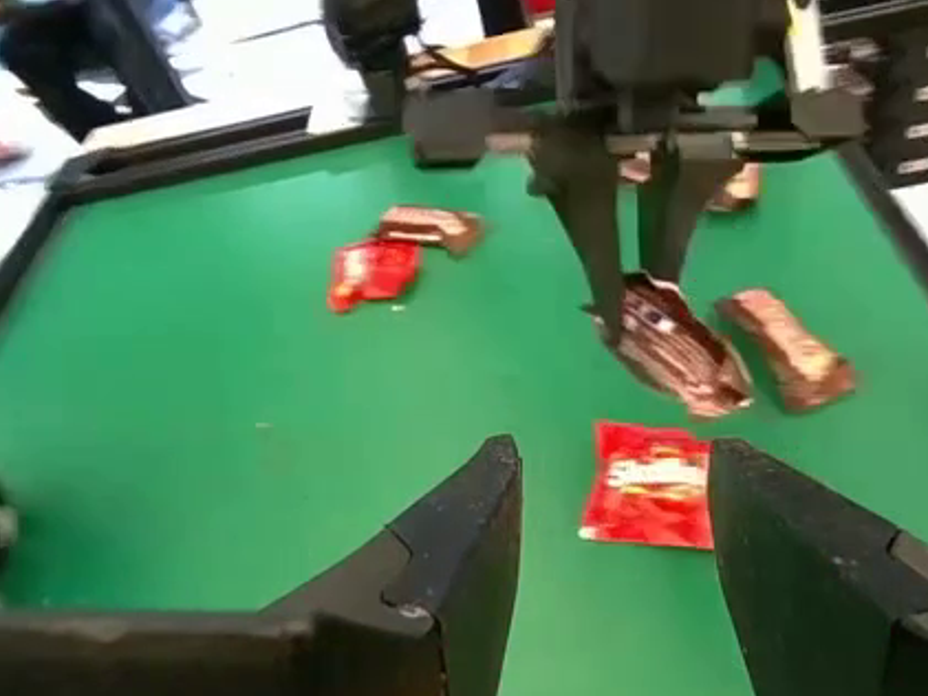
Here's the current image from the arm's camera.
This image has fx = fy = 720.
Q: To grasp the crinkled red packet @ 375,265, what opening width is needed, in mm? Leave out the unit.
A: 71
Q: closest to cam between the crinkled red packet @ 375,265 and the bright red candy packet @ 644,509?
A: bright red candy packet
